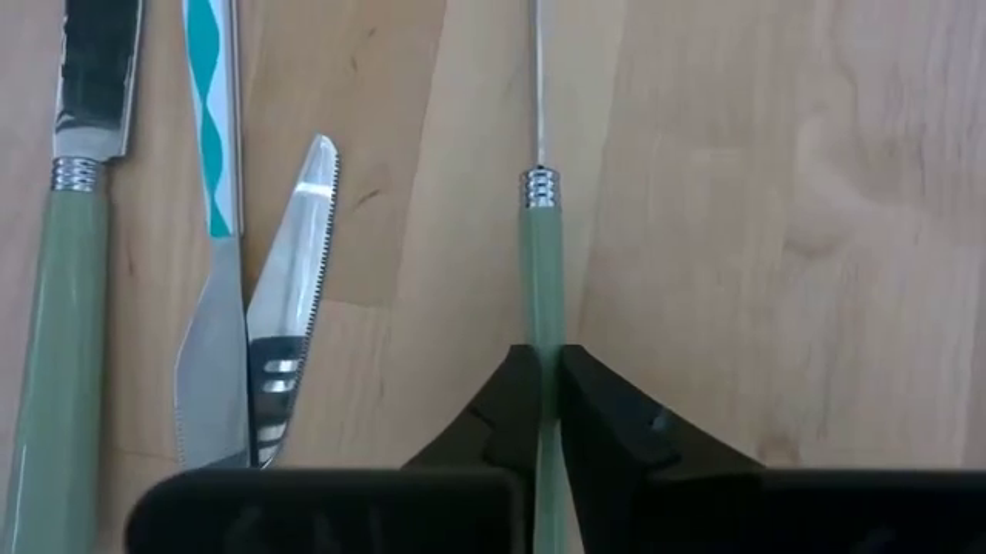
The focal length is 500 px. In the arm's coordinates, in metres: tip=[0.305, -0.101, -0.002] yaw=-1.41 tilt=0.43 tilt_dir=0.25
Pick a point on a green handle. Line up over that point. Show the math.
Green handle: at (50, 520)
Going straight down, the gripper lands at: (541, 359)
Offset right in the picture ≈ -0.112 m
Offset up in the picture ≈ -0.037 m
Picture right, in the arm's axes = (cos(yaw), sin(yaw)) = (cos(-1.41), sin(-1.41)) = (0.160, -0.987)
Picture up, in the arm's axes = (-sin(yaw), cos(yaw)) = (0.987, 0.160)
Move = offset right * picture right + offset up * picture up = -0.112 * (0.160, -0.987) + (-0.037) * (0.987, 0.160) = (-0.054, 0.105) m
New position = tip + move = (0.305, -0.101) + (-0.054, 0.105) = (0.251, 0.004) m
Distance to move = sqrt((-0.054)^2 + 0.105^2) = 0.118 m
Lined up before moving (within 0.02 m)? 0.118 >= 0.02, so no
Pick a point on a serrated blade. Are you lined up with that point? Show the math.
Serrated blade: at (282, 310)
Going straight down, the gripper lands at: (541, 359)
Offset right in the picture ≈ -0.062 m
Offset up in the picture ≈ 0.011 m
Picture right, in the arm's axes = (cos(yaw), sin(yaw)) = (cos(-1.41), sin(-1.41)) = (0.160, -0.987)
Picture up, in the arm's axes = (-sin(yaw), cos(yaw)) = (0.987, 0.160)
Move = offset right * picture right + offset up * picture up = -0.062 * (0.160, -0.987) + 0.011 * (0.987, 0.160) = (0.001, 0.063) m
New position = tip + move = (0.305, -0.101) + (0.001, 0.063) = (0.306, -0.038) m
Distance to move = sqrt(0.001^2 + 0.063^2) = 0.063 m
Lined up (within 0.02 m)? 0.063 >= 0.02, so no
